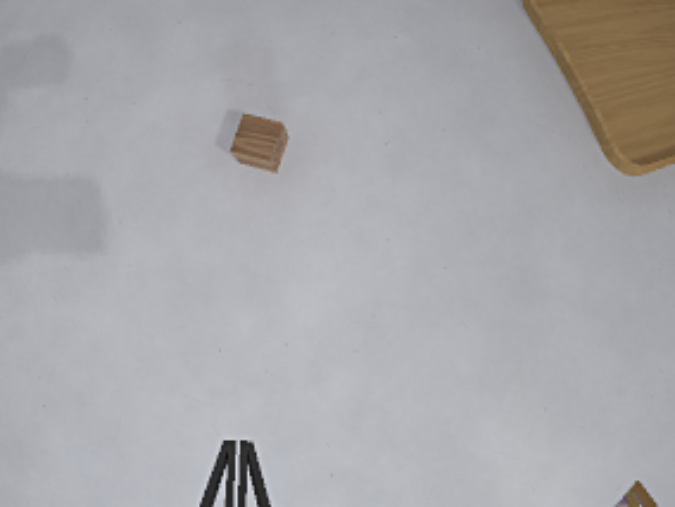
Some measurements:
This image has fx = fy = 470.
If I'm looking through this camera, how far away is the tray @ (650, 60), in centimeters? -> 36.8 cm
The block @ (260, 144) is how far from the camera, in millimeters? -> 333 mm
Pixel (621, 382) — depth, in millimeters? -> 336 mm
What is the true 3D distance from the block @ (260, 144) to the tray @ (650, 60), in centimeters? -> 37.6 cm
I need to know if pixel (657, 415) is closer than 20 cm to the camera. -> No
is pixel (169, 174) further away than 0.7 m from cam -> No
